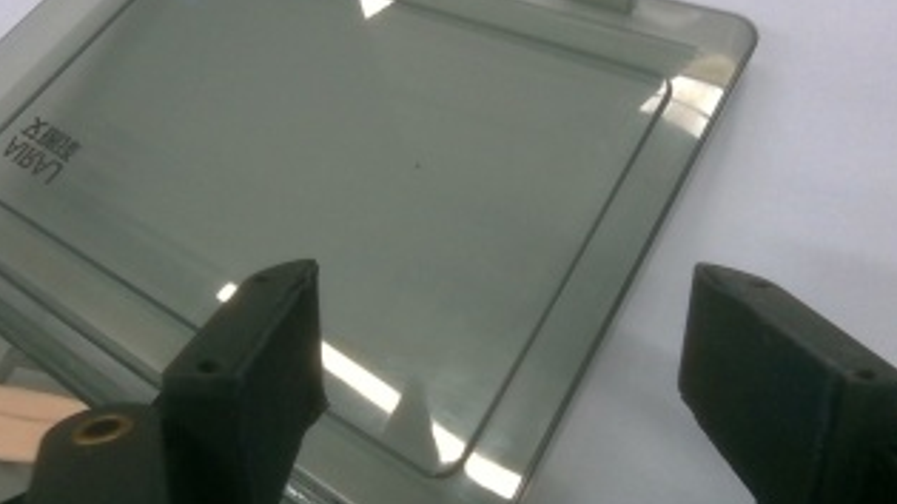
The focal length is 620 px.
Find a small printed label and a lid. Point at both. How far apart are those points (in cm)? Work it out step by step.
Small printed label: at (41, 149), depth ≈ 20.6 cm
Lid: at (394, 109), depth ≈ 17.2 cm
Offset across the image ≈ 12.1 cm
Depth offset = 20.6 - 17.2 = 3.4 cm
Distance = √(offset across the image² + depth offset²) = √(12.1² + 3.4²) = 12.6 cm
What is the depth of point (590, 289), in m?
0.14
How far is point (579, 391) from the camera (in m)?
0.14
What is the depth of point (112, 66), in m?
0.21
